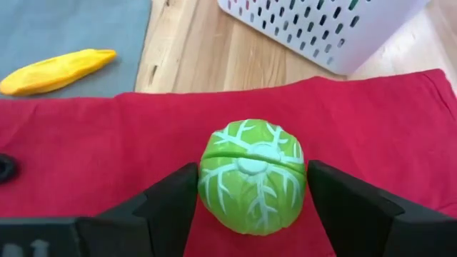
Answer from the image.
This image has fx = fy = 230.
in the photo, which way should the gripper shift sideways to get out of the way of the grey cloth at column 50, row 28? right
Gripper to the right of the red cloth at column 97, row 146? yes
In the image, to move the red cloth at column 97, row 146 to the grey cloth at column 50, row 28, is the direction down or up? up
